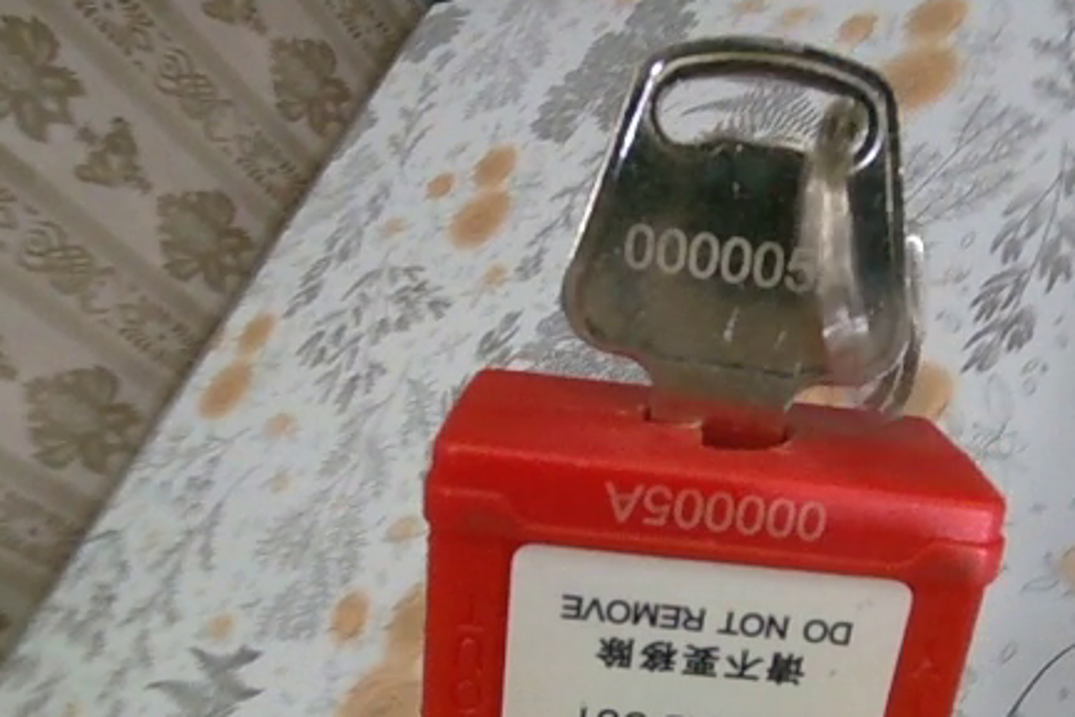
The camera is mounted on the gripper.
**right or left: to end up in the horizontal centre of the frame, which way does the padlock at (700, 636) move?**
left

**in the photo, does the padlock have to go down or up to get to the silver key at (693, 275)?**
up

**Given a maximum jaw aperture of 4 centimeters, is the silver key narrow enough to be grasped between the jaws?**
yes

